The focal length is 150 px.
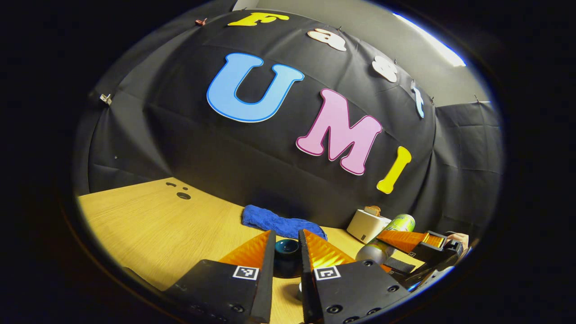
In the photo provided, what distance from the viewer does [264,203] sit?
0.580 metres

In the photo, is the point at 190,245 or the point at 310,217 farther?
the point at 310,217

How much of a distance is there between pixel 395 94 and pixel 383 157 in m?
0.453

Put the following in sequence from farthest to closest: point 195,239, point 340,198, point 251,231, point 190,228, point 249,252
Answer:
point 340,198 → point 251,231 → point 190,228 → point 195,239 → point 249,252

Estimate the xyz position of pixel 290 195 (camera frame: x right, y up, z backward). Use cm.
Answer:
(0.9, -13.8, -58.5)

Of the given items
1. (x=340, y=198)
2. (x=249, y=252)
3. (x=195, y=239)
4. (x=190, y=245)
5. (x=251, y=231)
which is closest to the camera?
(x=249, y=252)

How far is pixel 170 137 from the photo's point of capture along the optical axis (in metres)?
0.448

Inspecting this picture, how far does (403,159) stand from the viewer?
61.9cm

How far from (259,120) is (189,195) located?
1.380ft

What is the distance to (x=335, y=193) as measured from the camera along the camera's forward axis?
614mm

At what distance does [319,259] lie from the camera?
0.263 feet

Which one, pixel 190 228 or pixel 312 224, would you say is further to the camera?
pixel 312 224

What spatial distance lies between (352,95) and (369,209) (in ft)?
2.116

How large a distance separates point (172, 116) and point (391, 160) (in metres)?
1.068

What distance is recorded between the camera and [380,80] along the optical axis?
0.542 metres

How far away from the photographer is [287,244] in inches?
4.60

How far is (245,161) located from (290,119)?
0.248m

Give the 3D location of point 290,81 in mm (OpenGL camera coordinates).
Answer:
(9, 384, -485)

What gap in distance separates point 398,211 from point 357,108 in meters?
0.753

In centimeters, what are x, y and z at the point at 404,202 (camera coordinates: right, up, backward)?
(75.3, -26.4, -67.2)

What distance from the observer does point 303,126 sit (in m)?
0.530

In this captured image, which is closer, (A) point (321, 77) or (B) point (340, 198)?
(A) point (321, 77)

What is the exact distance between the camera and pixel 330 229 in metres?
0.651
